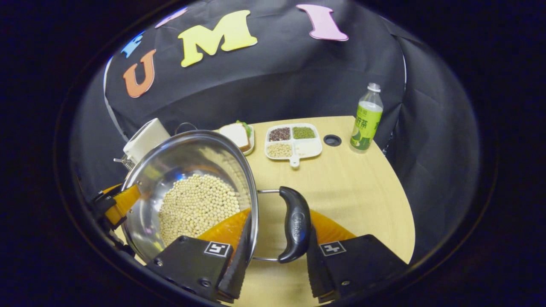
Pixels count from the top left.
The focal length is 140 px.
The small divided dish at (306,147) width? A rough figure will do. Say it as you would aloud. -> Seventeen centimetres.
Work out how far the small divided dish at (306,147) is from the camera's viewpoint. A rough figure will do. Say it as you would aloud. -> Thirty-seven centimetres.
